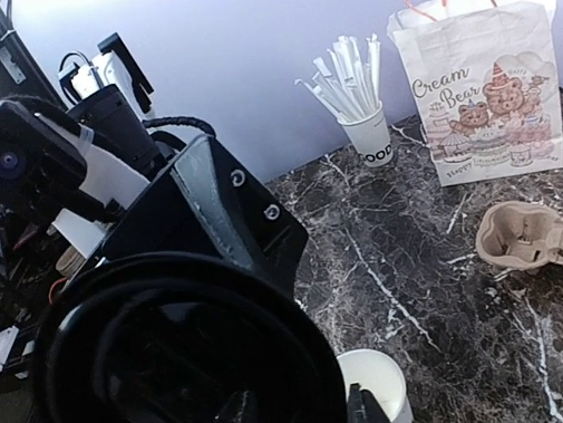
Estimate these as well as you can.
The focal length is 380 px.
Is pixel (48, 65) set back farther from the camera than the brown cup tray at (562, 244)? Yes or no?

Yes

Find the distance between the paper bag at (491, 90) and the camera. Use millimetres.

444 millimeters

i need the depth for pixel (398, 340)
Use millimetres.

428 millimeters

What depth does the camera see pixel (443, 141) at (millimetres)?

528 millimeters

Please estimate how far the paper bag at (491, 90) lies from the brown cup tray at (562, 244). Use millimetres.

225 millimeters

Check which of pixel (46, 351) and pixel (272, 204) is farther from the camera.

Pixel (272, 204)

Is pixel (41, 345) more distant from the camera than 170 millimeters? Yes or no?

No

